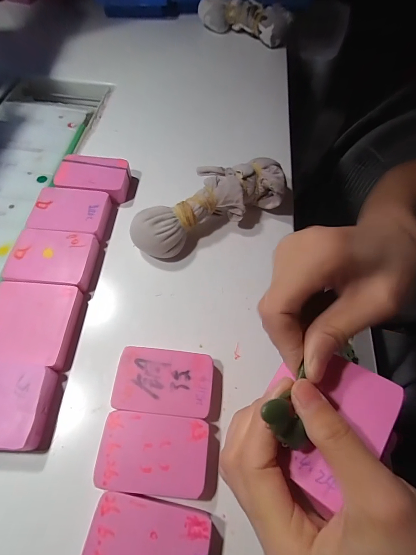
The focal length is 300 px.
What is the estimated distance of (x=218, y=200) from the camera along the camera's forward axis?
11.20 inches

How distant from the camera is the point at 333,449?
0.13 meters

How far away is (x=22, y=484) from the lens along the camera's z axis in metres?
0.20

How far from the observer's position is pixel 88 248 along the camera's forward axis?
27.5 centimetres

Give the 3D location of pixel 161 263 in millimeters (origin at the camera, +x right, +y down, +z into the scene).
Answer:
(-45, -14, 287)

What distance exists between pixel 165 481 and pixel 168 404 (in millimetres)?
45

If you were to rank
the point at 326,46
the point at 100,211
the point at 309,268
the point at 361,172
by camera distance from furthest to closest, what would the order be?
the point at 361,172 > the point at 326,46 > the point at 100,211 > the point at 309,268

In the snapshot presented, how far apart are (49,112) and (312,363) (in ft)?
1.42

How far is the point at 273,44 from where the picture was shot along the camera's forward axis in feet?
1.59

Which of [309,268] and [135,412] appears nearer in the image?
[309,268]

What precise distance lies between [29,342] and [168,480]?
0.14 metres

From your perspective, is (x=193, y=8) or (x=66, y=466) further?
(x=193, y=8)

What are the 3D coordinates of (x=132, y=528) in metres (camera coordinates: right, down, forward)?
(-0.045, 0.150, 0.177)

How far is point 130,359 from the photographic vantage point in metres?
0.23

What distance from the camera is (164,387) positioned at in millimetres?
217

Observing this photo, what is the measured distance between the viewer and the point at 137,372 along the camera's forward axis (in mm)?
221

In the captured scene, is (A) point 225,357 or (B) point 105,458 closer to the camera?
(B) point 105,458

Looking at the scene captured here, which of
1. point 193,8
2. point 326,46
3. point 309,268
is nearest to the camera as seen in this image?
point 309,268

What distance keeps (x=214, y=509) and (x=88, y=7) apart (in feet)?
2.50

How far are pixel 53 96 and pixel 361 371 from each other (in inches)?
20.84

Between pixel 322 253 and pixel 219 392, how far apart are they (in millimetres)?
145

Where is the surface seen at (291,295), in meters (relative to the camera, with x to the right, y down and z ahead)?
(0.040, 0.008, 0.142)

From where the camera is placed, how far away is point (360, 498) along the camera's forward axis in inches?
4.62
